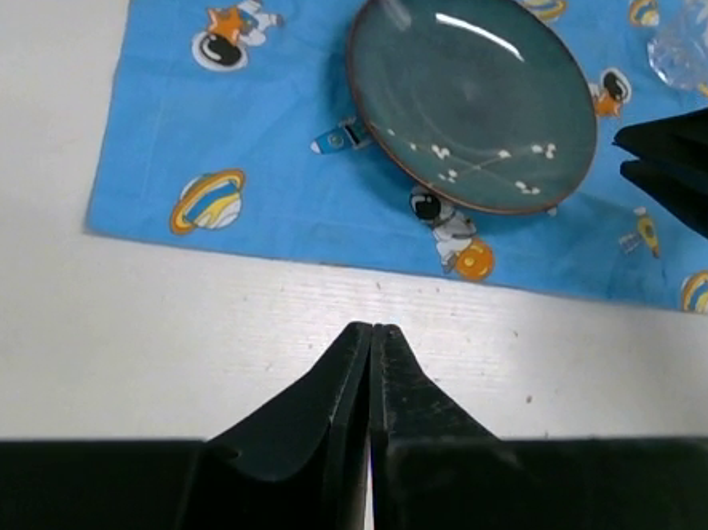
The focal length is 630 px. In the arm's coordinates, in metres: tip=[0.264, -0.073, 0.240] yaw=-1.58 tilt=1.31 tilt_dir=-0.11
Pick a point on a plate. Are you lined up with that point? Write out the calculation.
Plate: at (470, 90)
Going straight down, the gripper lands at: (239, 447)
Error right in the picture ≈ 0.156 m
Error up in the picture ≈ 0.279 m
Picture right, in the arm's axes = (cos(yaw), sin(yaw)) = (cos(-1.58), sin(-1.58)) = (-0.009, -1.000)
Picture up, in the arm's axes = (-sin(yaw), cos(yaw)) = (1.000, -0.009)
Move = error right × picture right + error up × picture up = 0.156 × (-0.009, -1.000) + 0.279 × (1.000, -0.009) = (0.278, -0.159) m
Target = tip + move = (0.264, -0.073) + (0.278, -0.159) = (0.542, -0.232) m
Distance to move = √(0.278² + (-0.159)²) = 0.320 m
Lined up (within 0.02 m)? 0.320 ≥ 0.02, so no
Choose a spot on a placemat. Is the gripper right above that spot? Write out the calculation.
Placemat: at (238, 152)
Going straight down, the gripper lands at: (239, 447)
Error right in the picture ≈ -0.018 m
Error up in the picture ≈ 0.188 m
Picture right, in the arm's axes = (cos(yaw), sin(yaw)) = (cos(-1.58), sin(-1.58)) = (-0.009, -1.000)
Picture up, in the arm's axes = (-sin(yaw), cos(yaw)) = (1.000, -0.009)
Move = error right × picture right + error up × picture up = -0.018 × (-0.009, -1.000) + 0.188 × (1.000, -0.009) = (0.188, 0.016) m
Target = tip + move = (0.264, -0.073) + (0.188, 0.016) = (0.452, -0.057) m
Distance to move = √(0.188² + 0.016²) = 0.189 m
Lined up (within 0.02 m)? 0.189 ≥ 0.02, so no
